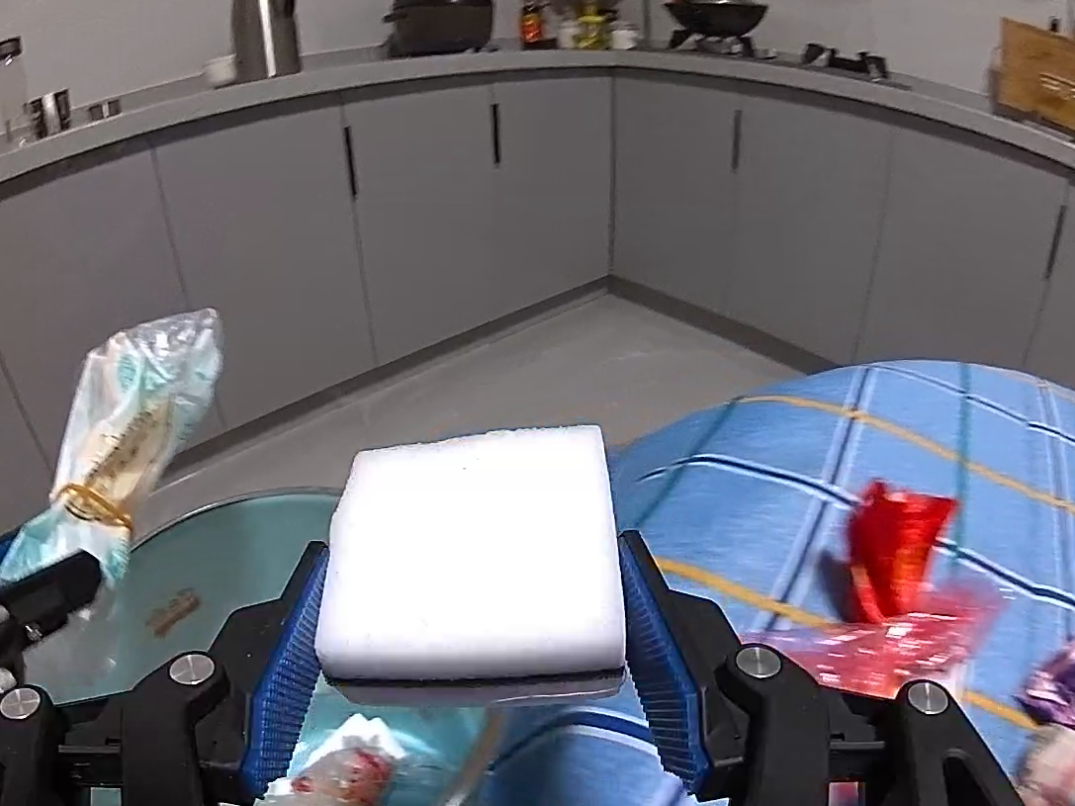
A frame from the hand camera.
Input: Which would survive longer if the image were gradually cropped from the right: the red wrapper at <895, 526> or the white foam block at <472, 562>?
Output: the white foam block
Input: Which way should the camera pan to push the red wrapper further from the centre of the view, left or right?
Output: left
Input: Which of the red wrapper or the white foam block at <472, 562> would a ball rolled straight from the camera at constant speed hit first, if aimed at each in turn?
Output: the white foam block
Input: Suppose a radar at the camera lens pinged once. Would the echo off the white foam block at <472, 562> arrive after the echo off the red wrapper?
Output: no
